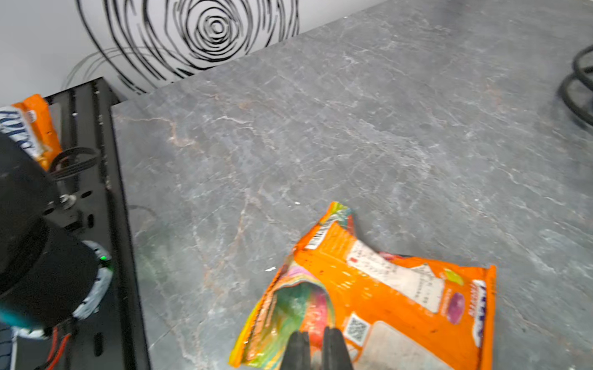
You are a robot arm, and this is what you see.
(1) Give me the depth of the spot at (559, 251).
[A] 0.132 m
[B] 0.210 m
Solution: B
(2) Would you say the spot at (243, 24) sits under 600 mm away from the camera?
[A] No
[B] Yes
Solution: B
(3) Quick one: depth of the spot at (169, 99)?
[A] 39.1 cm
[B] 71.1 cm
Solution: A
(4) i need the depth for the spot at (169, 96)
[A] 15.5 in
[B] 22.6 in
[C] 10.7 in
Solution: A
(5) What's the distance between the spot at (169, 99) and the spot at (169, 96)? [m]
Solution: 0.006 m.
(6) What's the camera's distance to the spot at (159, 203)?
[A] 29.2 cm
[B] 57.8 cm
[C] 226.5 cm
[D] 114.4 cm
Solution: A
